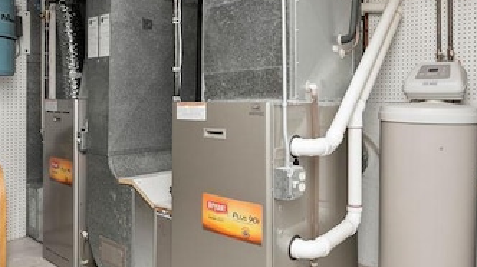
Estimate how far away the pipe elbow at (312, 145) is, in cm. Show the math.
Endpoints: (289, 143), (339, 146)
Physical span ≈ 20.2 cm
Span in pixels = √((339 − 289)² + (146 − 143)²) = 50 px
Focal length ≈ 370 px
Distance = focal length × physical span / span in pixels = 370 × 20.2 / 50 = 149.5 cm
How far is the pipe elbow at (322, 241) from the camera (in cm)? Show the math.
Endpoints: (288, 253), (360, 222)
Physical span ≈ 31.8 cm
Span in pixels = √((360 − 288)² + (253 − 222)²) = 78 px
Distance = focal length × physical span / span in pixels = 370 × 31.8 / 78 = 150.8 cm
